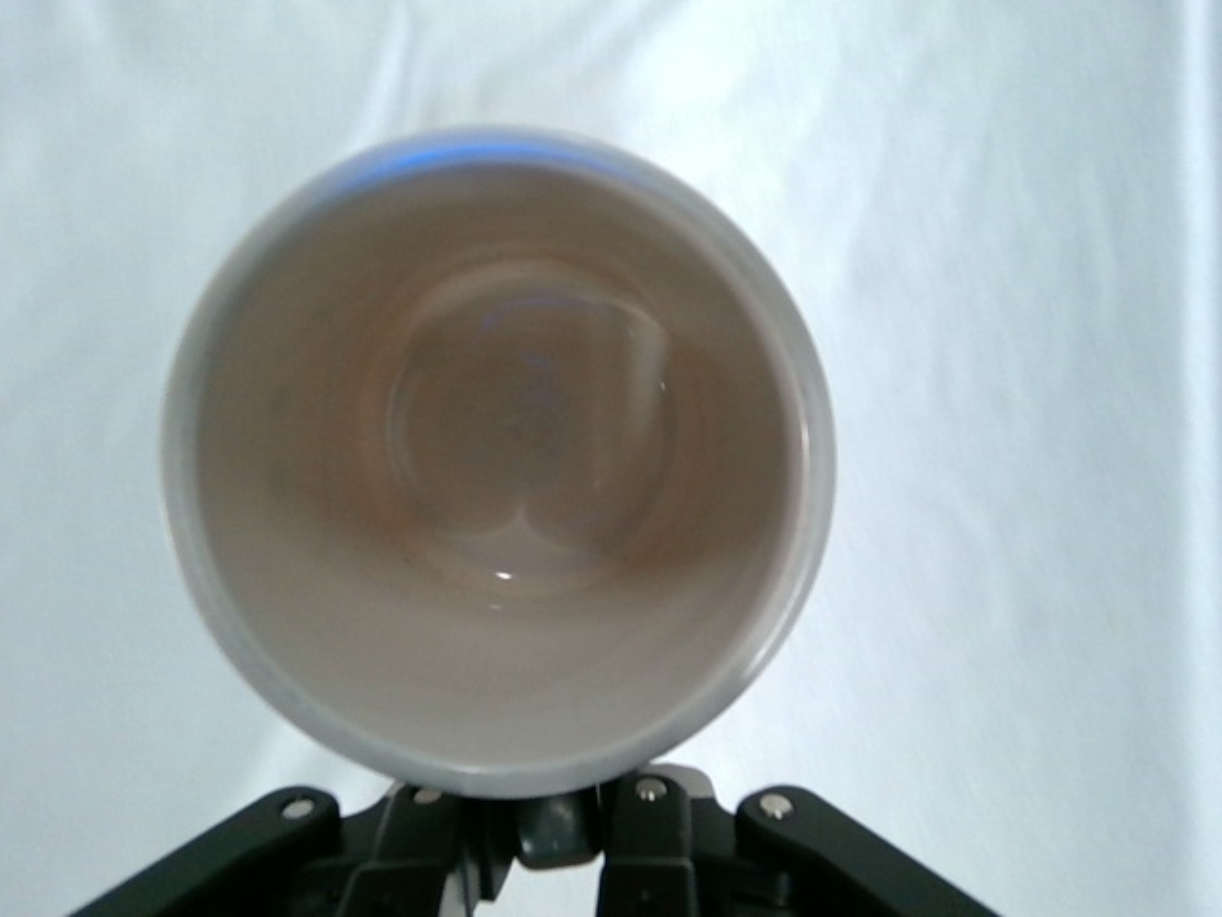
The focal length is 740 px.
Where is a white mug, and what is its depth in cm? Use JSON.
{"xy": [499, 453], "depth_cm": 18.3}
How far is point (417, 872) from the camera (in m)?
0.091
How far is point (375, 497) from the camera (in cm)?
17.0
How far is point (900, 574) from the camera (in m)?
0.267
